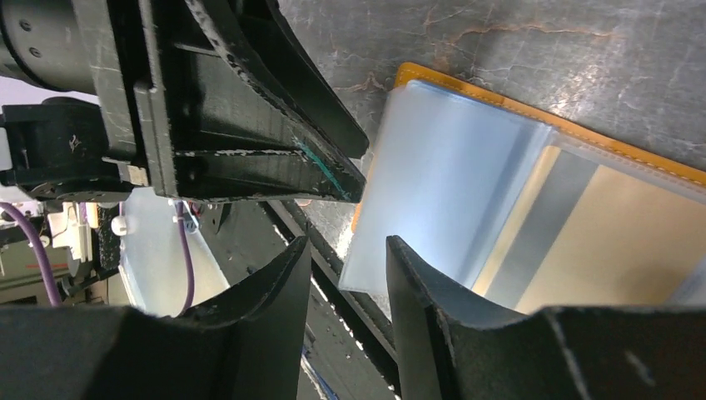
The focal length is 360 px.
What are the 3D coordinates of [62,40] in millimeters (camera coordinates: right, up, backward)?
(-101, 56, -124)

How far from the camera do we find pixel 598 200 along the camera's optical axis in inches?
5.11

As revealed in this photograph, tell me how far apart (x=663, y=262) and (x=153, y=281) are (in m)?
0.676

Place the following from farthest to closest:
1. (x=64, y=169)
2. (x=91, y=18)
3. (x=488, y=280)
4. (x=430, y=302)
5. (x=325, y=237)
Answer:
1. (x=64, y=169)
2. (x=325, y=237)
3. (x=488, y=280)
4. (x=91, y=18)
5. (x=430, y=302)

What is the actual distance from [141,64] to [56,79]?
0.132 feet

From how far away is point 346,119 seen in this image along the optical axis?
0.599 feet

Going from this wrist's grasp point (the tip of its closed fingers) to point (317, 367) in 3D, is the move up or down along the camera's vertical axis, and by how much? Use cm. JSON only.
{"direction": "down", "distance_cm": 11.1}

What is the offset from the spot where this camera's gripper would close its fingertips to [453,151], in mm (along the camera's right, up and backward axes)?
(47, 40, -11)

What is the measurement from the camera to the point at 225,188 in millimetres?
156

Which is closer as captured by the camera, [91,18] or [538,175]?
[91,18]

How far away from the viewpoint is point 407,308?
9.2 cm

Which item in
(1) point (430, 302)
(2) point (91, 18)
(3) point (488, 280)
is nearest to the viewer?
(1) point (430, 302)

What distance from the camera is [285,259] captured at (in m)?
0.112

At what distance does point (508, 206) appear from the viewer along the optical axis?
0.506 feet

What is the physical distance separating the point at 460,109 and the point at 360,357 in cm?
17.2

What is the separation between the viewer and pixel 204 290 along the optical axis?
0.429 meters

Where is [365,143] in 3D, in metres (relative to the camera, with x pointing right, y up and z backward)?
(0.008, 0.031, -0.191)

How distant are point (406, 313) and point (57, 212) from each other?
1416 mm

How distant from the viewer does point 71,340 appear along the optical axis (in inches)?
1.25

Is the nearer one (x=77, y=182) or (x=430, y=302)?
(x=430, y=302)

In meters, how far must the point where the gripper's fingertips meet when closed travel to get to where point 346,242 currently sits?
0.087

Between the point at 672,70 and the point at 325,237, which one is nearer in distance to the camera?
the point at 672,70

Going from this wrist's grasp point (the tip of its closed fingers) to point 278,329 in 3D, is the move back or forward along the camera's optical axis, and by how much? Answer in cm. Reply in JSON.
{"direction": "back", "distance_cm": 6.8}

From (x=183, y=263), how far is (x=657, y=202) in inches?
19.60

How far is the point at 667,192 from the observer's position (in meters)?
0.115

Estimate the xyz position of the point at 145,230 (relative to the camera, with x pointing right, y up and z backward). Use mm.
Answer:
(-353, -49, -613)

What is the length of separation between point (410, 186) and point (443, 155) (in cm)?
2.5
